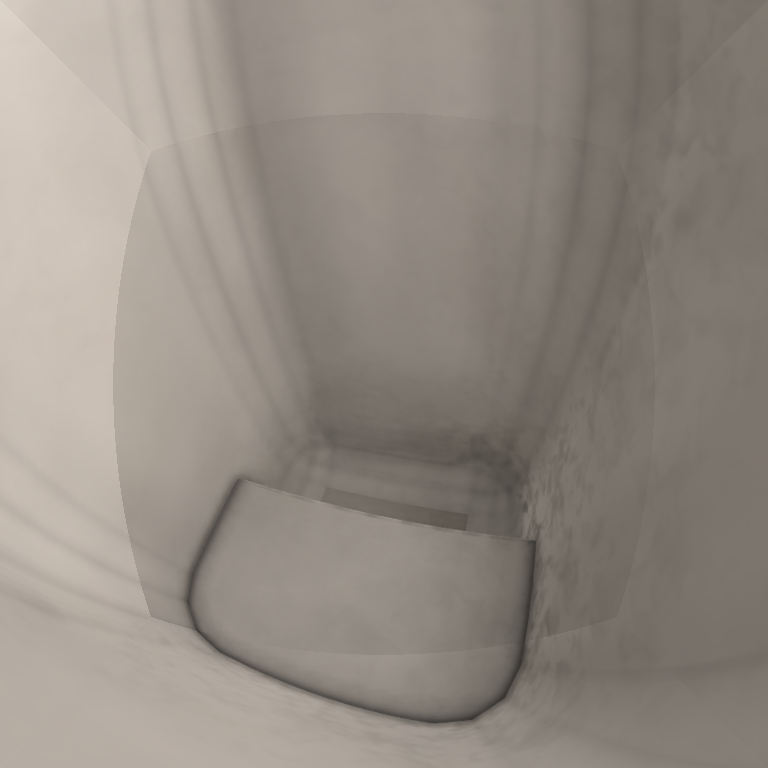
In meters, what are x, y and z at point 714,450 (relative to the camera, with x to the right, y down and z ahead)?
(0.184, 0.037, 0.127)

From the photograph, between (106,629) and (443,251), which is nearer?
(106,629)

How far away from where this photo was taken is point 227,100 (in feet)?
0.934

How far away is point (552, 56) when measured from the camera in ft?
0.625

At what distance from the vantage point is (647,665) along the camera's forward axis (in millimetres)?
116

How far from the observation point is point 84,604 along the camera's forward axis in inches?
7.73

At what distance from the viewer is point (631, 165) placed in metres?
0.210

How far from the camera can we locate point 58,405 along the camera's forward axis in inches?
9.29

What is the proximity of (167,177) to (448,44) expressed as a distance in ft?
1.144

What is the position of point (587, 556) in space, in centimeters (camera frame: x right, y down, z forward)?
(19.9, 16.9, 26.8)

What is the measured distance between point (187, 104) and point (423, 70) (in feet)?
0.914

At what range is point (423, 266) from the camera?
41.5cm

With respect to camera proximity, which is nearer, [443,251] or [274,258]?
[443,251]

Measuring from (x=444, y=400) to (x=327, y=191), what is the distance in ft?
1.255

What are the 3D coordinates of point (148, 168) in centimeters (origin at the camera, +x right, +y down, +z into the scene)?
(-27.6, -25.3, 28.2)

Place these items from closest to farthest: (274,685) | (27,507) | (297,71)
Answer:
(27,507) → (297,71) → (274,685)

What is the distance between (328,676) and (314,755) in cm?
24.7

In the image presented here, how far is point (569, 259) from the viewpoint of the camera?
0.334m

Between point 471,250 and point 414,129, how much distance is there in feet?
0.516

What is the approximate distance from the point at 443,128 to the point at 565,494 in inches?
17.62

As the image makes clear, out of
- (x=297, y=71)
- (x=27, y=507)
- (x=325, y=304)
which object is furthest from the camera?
(x=325, y=304)

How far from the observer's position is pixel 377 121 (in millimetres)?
293

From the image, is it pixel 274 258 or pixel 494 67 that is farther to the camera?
pixel 274 258
